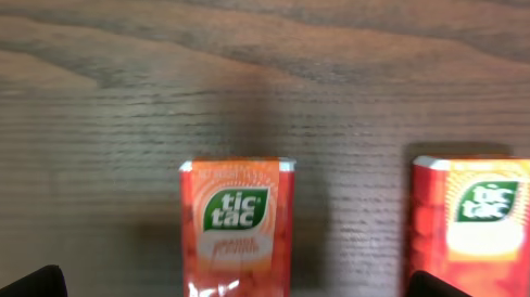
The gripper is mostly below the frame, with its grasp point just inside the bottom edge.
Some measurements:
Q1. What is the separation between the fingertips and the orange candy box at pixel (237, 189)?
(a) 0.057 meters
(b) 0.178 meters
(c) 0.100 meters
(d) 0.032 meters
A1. d

